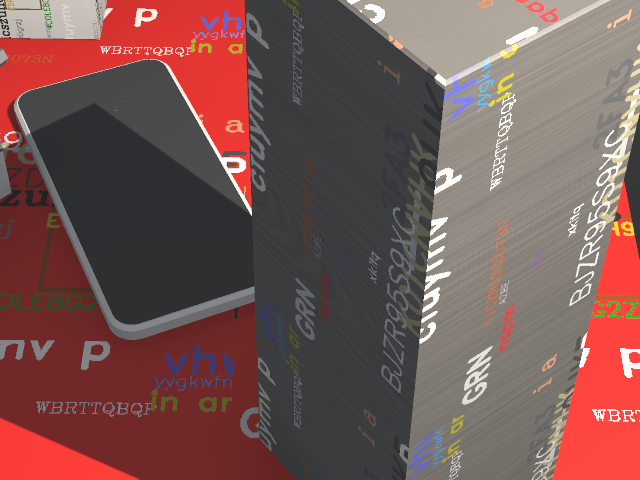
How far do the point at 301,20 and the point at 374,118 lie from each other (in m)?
0.030

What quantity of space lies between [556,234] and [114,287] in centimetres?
21.4

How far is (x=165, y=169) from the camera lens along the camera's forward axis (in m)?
0.578

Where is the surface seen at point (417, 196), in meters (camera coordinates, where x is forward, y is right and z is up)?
(0.330, 0.023, 0.010)

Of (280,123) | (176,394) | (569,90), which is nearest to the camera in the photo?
(569,90)

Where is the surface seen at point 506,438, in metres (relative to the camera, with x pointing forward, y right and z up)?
(0.438, 0.058, -0.062)

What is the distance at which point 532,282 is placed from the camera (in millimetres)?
383

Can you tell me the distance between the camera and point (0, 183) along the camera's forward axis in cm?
57.0

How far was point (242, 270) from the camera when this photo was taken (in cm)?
54.1

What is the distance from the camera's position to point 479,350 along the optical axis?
1.273 feet

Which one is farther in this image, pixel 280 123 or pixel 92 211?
pixel 92 211

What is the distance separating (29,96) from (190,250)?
11.7cm

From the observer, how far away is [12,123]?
608 mm

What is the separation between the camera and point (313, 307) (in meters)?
0.407

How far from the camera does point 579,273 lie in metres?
0.399

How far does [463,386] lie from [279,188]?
0.249ft

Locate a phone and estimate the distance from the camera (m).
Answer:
(142, 196), 0.567 m

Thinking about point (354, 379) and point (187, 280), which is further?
point (187, 280)
